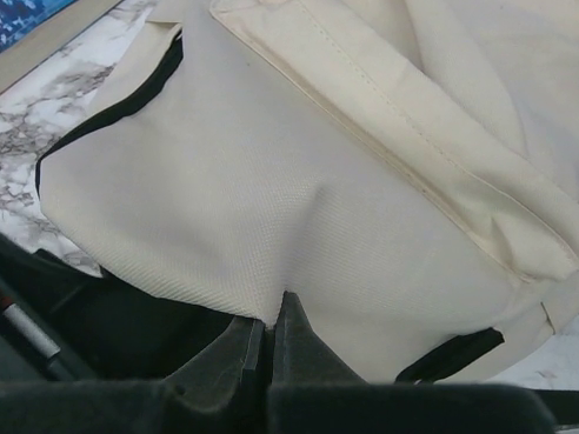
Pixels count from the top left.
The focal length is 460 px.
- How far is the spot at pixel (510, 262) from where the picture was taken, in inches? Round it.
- Maybe 9 in.
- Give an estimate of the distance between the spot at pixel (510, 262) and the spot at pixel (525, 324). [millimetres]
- That's roughly 79 mm.
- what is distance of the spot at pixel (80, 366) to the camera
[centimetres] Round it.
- The spot at pixel (80, 366) sits about 16 cm away.
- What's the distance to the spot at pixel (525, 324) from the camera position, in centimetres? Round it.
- 28 cm, roughly.
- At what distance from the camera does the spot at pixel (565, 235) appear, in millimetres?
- 227 mm from the camera.
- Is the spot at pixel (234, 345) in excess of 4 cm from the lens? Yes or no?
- Yes.
